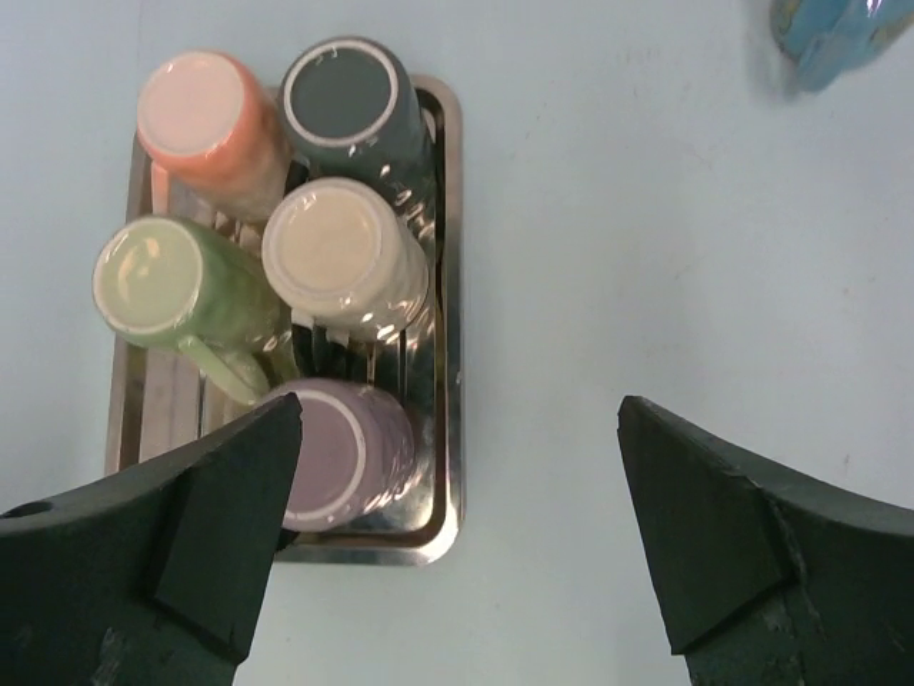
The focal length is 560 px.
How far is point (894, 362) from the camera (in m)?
0.35
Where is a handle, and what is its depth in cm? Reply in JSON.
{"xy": [233, 370], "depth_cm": 35.2}
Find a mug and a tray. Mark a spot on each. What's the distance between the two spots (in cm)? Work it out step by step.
Mug: pixel (176, 286), depth ~ 32.1 cm
Tray: pixel (163, 406), depth ~ 40.5 cm
Gap in the image plane ~ 9.5 cm
Depth gap = 40.5 - 32.1 = 8.4 cm
Distance = sqrt(gap in the image plane**2 + depth gap**2) = sqrt(9.5**2 + 8.4**2) = 12.7 cm
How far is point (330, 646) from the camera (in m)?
0.37
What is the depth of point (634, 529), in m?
0.35
